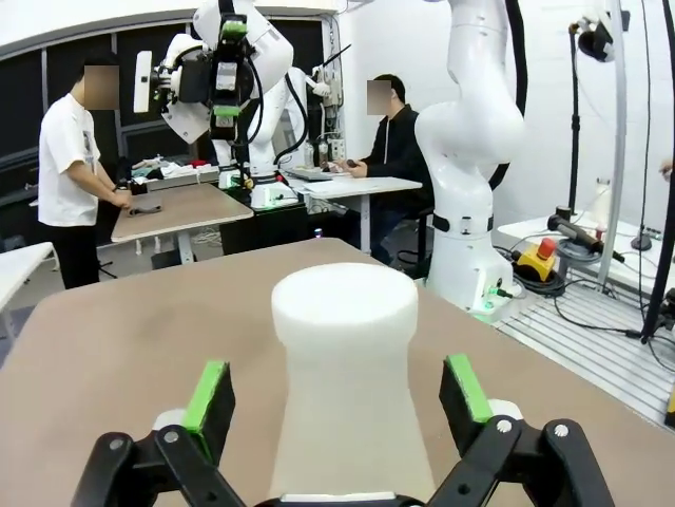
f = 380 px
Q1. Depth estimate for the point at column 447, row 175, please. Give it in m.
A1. The depth is 0.661 m.

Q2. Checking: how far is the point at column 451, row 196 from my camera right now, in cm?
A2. Approximately 65.6 cm.

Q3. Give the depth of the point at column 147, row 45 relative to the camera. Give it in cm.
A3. That's 338.4 cm.

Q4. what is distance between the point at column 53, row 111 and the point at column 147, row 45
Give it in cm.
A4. About 288.0 cm apart.

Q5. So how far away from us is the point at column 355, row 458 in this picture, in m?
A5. 0.128 m or so.

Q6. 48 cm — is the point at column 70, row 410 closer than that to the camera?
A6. Yes.

